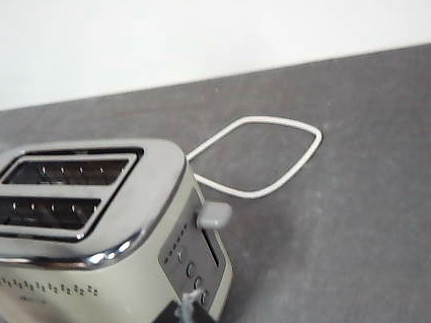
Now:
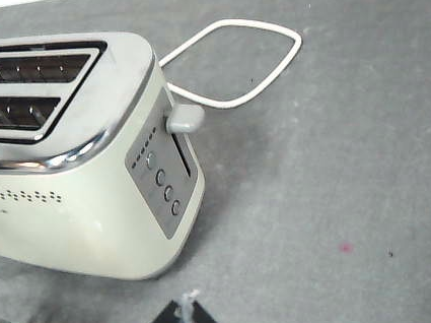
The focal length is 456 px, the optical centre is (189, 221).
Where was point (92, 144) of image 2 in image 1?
[129, 243]
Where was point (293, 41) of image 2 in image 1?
[314, 136]
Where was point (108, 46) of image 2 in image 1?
[144, 152]
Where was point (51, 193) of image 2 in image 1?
[89, 287]
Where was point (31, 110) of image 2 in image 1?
[73, 208]
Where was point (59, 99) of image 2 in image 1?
[99, 200]
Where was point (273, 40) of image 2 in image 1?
[295, 135]
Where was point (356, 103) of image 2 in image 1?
[377, 194]
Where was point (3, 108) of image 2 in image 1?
[48, 206]
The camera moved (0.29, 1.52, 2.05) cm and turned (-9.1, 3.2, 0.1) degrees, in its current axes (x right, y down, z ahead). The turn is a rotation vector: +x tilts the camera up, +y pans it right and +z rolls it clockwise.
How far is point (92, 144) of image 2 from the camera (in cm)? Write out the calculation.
In image 1: (129, 243)
Lens distortion: small
Corrected for the turn = (129, 243) rotated by (9.1, -3.2, -0.1) degrees = (102, 170)
Disparity in y = 170 - 144 = 26 px
Pixels from centre = 170 - 221 = -51 px
Depth = (focal length × move down - pixels from centre × move ahead) / disparity = (456 × 1.52 - (-51) × 2.05) / 26 = (693.12 - (-104.55)) / 26 = 797.67 / 26 = 30.7 cm
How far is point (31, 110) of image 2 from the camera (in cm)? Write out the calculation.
In image 1: (73, 208)
Lens distortion: small
Corrected for the turn = (73, 208) rotated by (9.1, -3.2, -0.1) degrees = (43, 134)
Disparity in y = 134 - 110 = 24 px
Pixels from centre = 134 - 221 = -87 px
Depth = (focal length × move down - pixels from centre × move ahead) / disparity = (456 × 1.52 - (-87) × 2.05) / 24 = (693.12 - (-178.35)) / 24 = 871.47 / 24 = 36.3 cm
